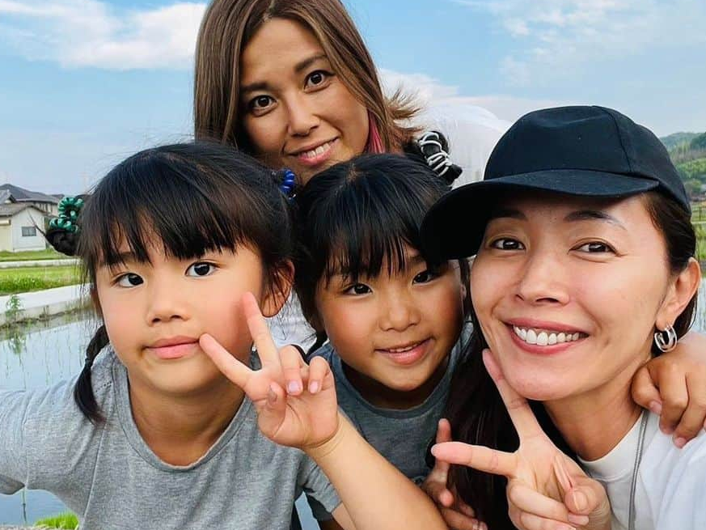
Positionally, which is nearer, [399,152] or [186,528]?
[186,528]

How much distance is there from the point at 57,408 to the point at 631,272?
4.56ft

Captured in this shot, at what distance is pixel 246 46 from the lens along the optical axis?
2.41 meters

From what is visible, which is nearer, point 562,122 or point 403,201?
point 562,122

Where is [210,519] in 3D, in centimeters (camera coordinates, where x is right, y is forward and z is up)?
(-36, 170, -64)

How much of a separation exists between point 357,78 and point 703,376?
162cm

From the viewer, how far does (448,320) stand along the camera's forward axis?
1.80 meters

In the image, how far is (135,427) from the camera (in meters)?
1.71

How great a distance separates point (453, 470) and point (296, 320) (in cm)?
89

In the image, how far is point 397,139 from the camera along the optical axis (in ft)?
8.84

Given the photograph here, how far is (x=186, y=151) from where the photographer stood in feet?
5.50

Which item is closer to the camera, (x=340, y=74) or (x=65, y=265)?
(x=340, y=74)

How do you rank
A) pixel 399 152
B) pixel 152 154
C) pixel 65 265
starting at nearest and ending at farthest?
1. pixel 152 154
2. pixel 399 152
3. pixel 65 265

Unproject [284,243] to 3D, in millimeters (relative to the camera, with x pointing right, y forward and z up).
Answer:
(-178, 1718, 57)

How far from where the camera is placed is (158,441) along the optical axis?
68.0 inches

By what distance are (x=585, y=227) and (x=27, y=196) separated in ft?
175

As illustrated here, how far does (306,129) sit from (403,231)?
80 centimetres

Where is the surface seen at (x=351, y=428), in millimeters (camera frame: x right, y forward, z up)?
(-4, 1532, -373)

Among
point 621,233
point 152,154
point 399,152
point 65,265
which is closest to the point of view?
point 621,233

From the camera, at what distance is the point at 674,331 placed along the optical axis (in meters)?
1.61

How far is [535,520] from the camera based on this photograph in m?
1.40

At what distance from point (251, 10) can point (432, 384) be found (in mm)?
1492

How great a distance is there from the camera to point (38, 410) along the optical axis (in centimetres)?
167
